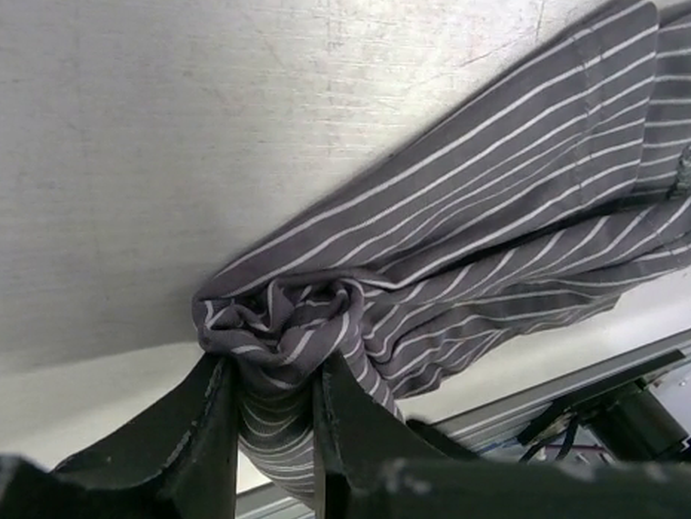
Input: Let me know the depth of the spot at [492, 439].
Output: 45.2 centimeters
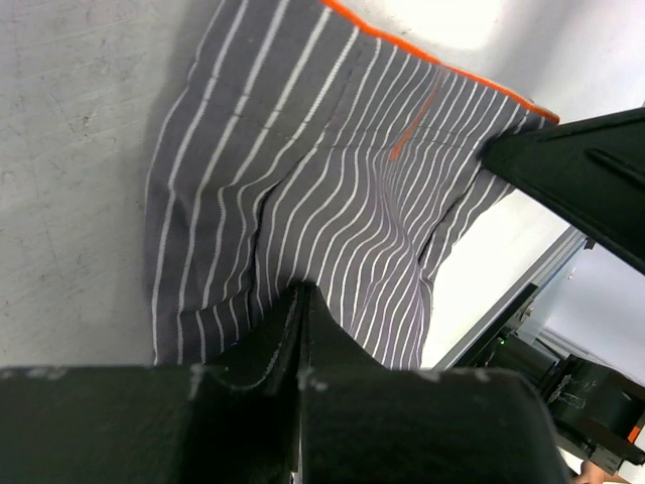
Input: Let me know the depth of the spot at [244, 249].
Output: 11.4 centimeters
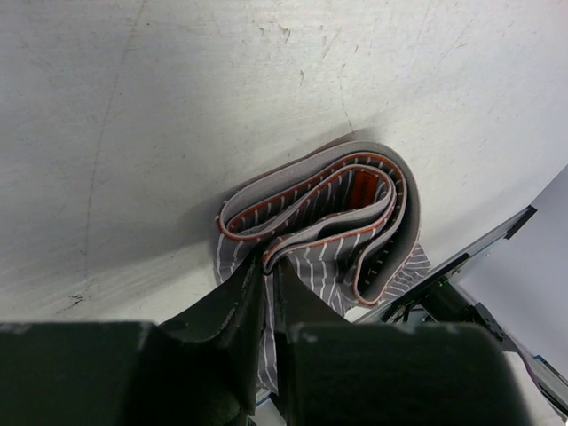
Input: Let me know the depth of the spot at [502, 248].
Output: 78.8 centimeters
